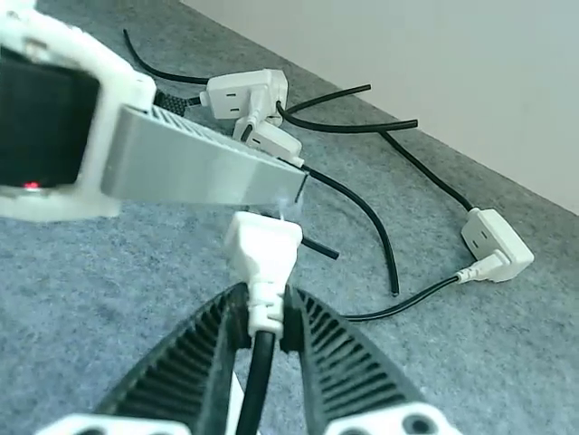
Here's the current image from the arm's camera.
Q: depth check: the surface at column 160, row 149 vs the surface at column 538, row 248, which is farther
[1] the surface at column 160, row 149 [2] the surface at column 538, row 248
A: 2
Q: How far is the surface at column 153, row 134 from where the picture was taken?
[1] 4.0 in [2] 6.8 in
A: 1
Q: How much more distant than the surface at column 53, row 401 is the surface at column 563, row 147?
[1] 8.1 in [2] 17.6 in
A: 1
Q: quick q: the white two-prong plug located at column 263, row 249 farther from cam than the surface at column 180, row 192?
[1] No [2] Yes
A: 2
